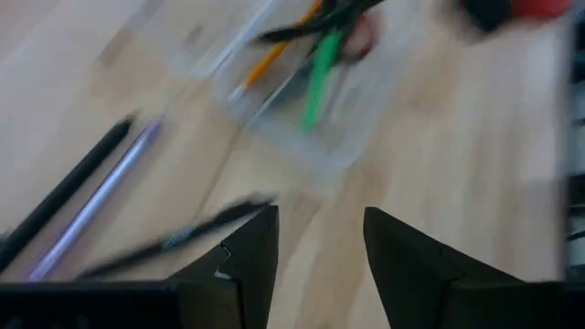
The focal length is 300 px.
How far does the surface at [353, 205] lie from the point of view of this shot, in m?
0.276 m
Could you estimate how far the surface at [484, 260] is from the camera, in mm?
311 mm
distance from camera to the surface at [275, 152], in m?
0.265 m
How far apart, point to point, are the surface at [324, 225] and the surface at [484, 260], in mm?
188 mm
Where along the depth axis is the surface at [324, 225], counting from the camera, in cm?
26.2 cm
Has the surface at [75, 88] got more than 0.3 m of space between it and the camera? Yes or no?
No
